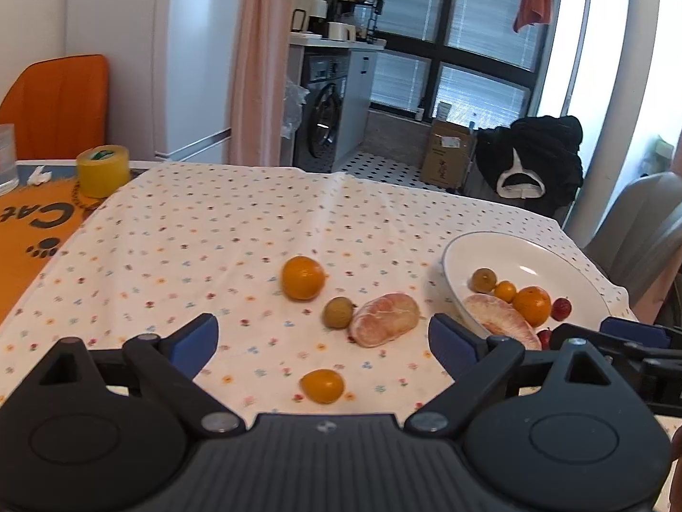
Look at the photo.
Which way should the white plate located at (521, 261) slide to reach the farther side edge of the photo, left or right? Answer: left
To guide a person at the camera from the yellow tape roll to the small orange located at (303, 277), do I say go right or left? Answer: right
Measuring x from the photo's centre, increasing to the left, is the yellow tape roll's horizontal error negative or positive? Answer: positive
